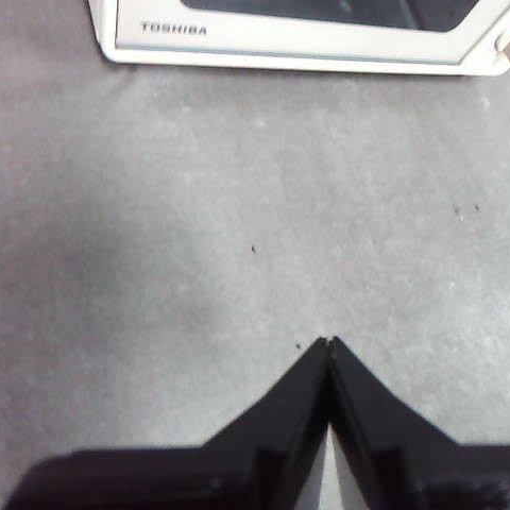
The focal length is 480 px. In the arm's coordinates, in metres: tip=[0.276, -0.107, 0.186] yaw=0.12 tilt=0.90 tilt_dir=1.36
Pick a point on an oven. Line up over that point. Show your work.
Oven: pixel (298, 37)
Going straight down, the gripper lands at: (214, 432)
Gap right in the picture ≈ 0.020 m
Gap up in the picture ≈ 0.257 m
Picture right, in the arm's axes = (cos(yaw), sin(yaw)) = (cos(0.12), sin(0.12)) = (0.993, 0.120)
Picture up, in the arm's axes = (-sin(yaw), cos(yaw)) = (-0.120, 0.993)
Move = gap right × picture right + gap up × picture up = 0.020 × (0.993, 0.120) + 0.257 × (-0.120, 0.993) = (-0.011, 0.258) m
Goal = tip + move = (0.276, -0.107) + (-0.011, 0.258) = (0.265, 0.151) m
Length of the move = √((-0.011)² + 0.258²) = 0.258 m
Lined up to begin with (within 0.02 m)? 0.258 ≥ 0.02, so no
